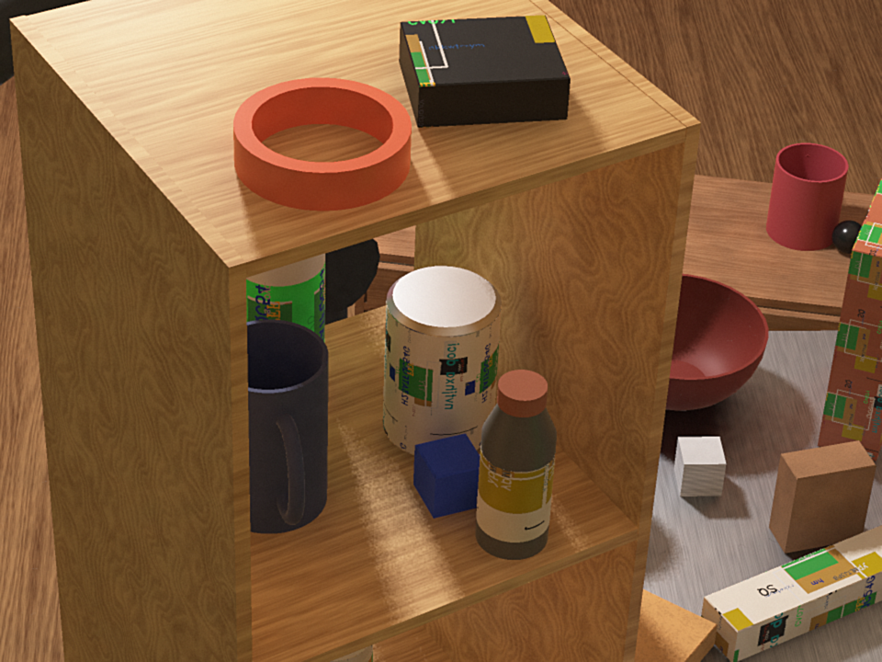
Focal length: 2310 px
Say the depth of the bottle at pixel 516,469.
1.40 m
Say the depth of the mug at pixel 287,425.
1.39 m
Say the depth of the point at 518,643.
1.68 m
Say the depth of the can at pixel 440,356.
1.46 m
